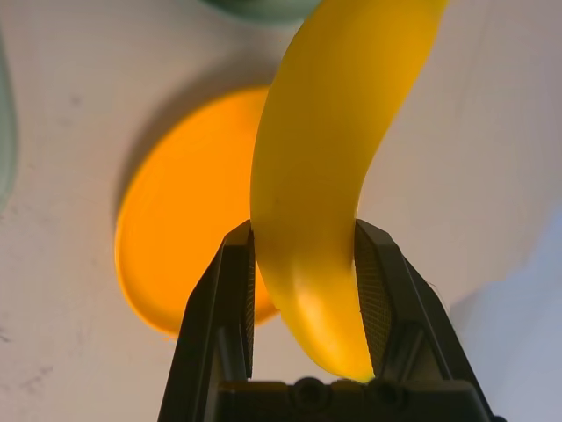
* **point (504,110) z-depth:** 0.39 metres
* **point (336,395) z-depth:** 0.06 metres
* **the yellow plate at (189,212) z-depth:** 0.23 metres
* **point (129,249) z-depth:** 0.21 metres
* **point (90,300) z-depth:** 0.23 metres
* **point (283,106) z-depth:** 0.10 metres
